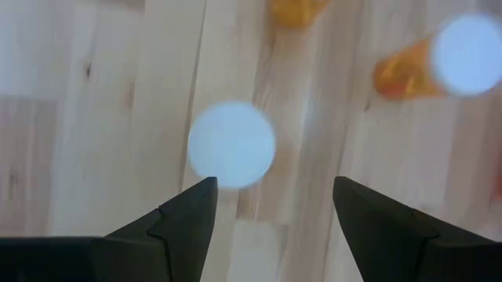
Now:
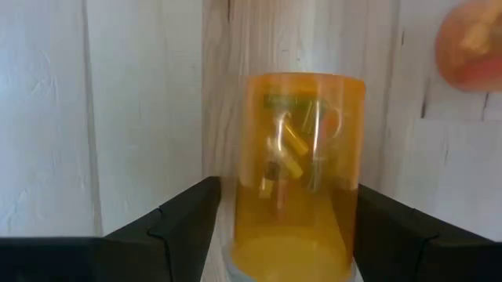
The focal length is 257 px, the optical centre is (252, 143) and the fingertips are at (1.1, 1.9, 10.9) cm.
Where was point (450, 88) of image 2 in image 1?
[381, 98]
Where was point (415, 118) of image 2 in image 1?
[360, 112]
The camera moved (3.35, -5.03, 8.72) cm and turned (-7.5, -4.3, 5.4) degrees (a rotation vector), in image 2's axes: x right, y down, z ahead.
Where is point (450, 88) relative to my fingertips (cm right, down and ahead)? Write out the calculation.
In image 1: (381, 98)
Lens distortion: small
Corrected for the turn = (381, 98) rotated by (7.5, 4.3, -5.4) degrees = (405, 46)
Disparity in x = 405 − 450 = -45 px
Pixels from centre = 405 − 252 = 153 px
Depth = (focal length × move right − pixels from centre × move ahead) / disparity = (257 × 3.35 − 153 × 8.72) / (-45) = (860.95 − 1334.16) / (-45) = -473.21 / (-45) = 10.5 cm
Right of the camera ≈ 8.3 cm
Down from the camera ≈ -2.2 cm
Offset = (right, down, depth) − fingertips = (8.3, -2.2, 10.5) − (1.1, 1.9, 10.9) = (7.2, -4.1, -0.4) cm
If I closed now, would that point be between the fingertips? no
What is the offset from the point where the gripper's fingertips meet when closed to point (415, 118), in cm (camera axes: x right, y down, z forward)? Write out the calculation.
In image 1: (360, 112)
Lens distortion: small
Corrected for the turn = (360, 112) rotated by (7.5, 4.3, -5.4) degrees = (382, 64)
Disparity in y = 64 − 118 = -54 px
Pixels from centre = 64 − 143 = -79 px
Depth = (focal length × move down − pixels from centre × move ahead) / disparity = (257 × (-5.03) − (-79) × 8.72) / (-54) = (-1292.71 − (-688.88)) / (-54) = -603.83 / (-54) = 11.2 cm
Right of the camera = (x − centre x) × depth / focal length = (415 − 252) × 11.2 / 257 = 7.1 cm
Down from the camera = (y − centre y) × depth / focal length = (118 − 143) × 11.2 / 257 = -1.1 cm
Offset = (right, down, depth) − fingertips = (7.1, -1.1, 11.2) − (1.1, 1.9, 10.9) = (6.0, -3.0, 0.3) cm
If I closed now, would that point be between the fingertips? no
